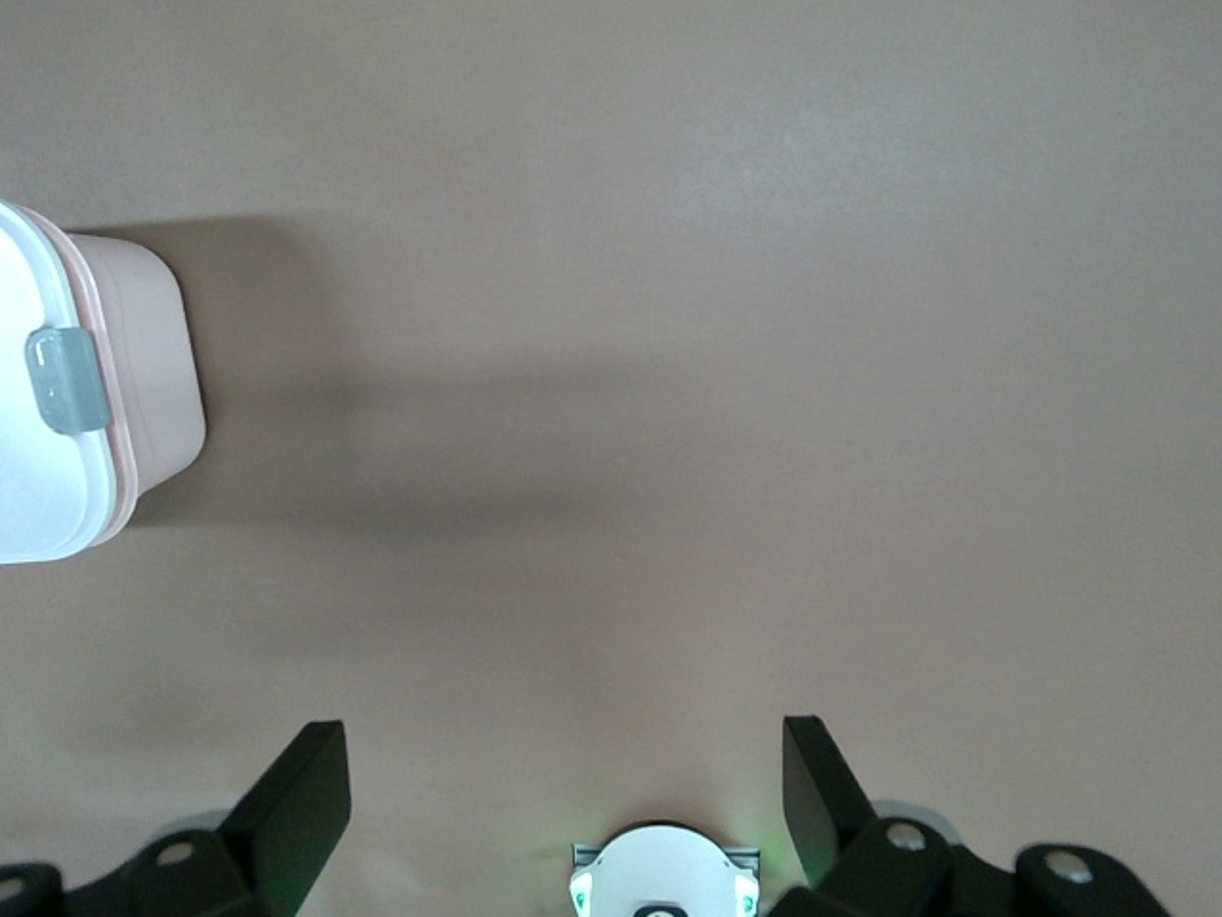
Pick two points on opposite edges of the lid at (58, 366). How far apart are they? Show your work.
Actual size ≈ 20.8 cm
Opposite edges: (58, 256), (58, 556)
Size in pixels = 556 - 256 = 300 px
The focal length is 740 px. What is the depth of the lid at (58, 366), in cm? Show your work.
Depth = focal length · actual size / size in pixels = 740 · 20.8 / 300 = 51.3 cm
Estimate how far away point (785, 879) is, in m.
0.74
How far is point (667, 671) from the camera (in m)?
0.68
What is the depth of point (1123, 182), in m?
0.54
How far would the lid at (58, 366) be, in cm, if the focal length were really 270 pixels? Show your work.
Depth = focal length · actual size / size in pixels = 270 · 20.8 / 300 = 18.7 cm
